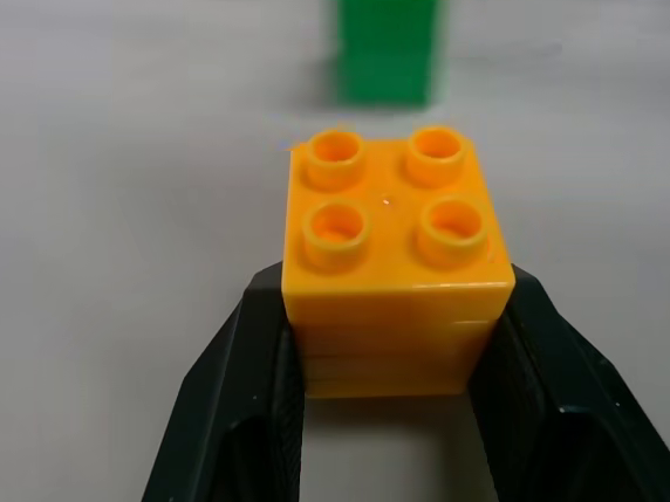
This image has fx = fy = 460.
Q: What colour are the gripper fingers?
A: The gripper fingers are black.
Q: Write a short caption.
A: A black gripper holds a yellow-orange toy brick above a pale surface, with a blurry green block beyond it.
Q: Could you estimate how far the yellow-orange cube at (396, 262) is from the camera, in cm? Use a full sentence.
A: The range from the camera to the yellow-orange cube at (396, 262) is 6.7 cm.
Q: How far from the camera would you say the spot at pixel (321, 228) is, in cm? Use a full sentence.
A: The distance between the lens and the spot at pixel (321, 228) is 7.0 cm.
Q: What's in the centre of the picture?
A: A toy building brick with four studs
